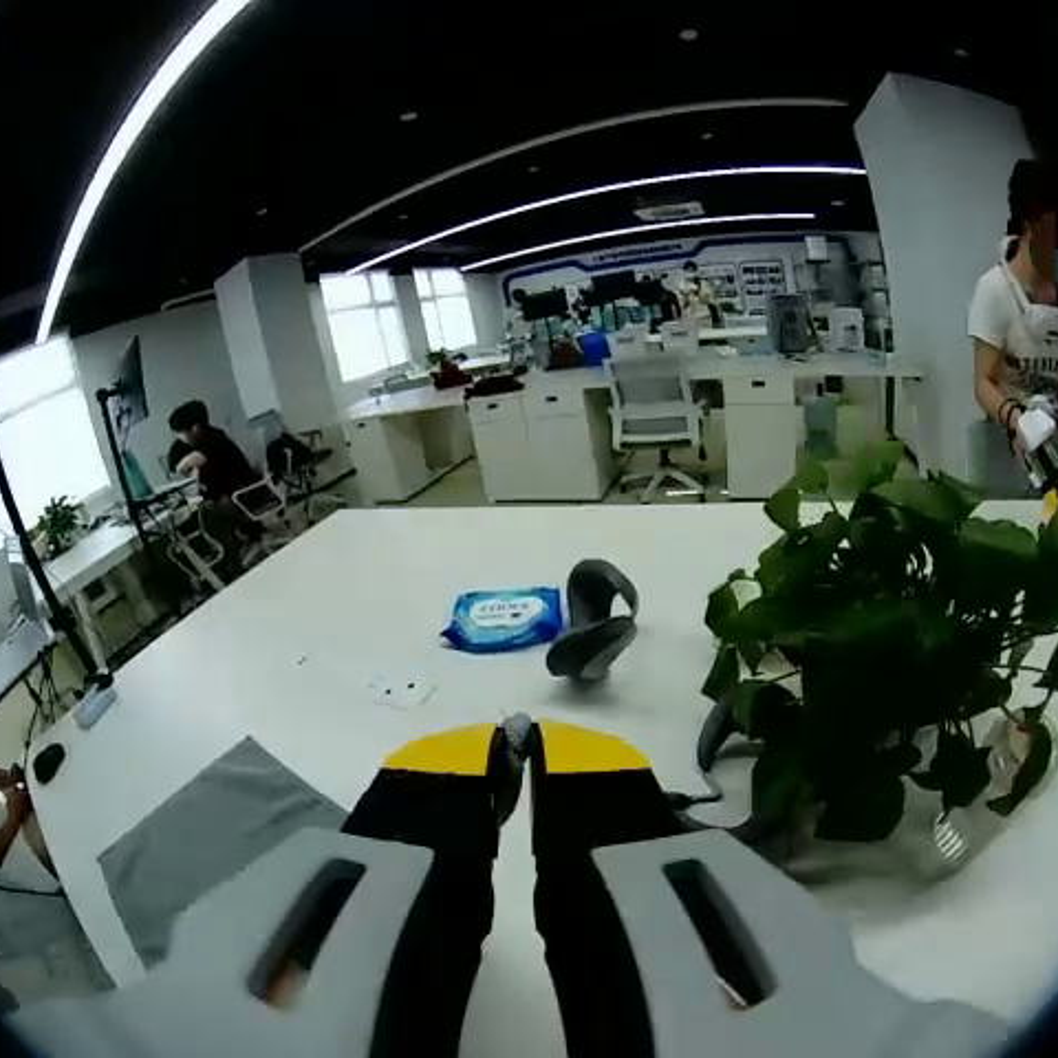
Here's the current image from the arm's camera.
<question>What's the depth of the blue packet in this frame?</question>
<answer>26.2 inches</answer>
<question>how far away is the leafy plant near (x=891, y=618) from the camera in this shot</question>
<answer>7.7 inches</answer>
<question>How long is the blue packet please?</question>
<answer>6.4 inches</answer>
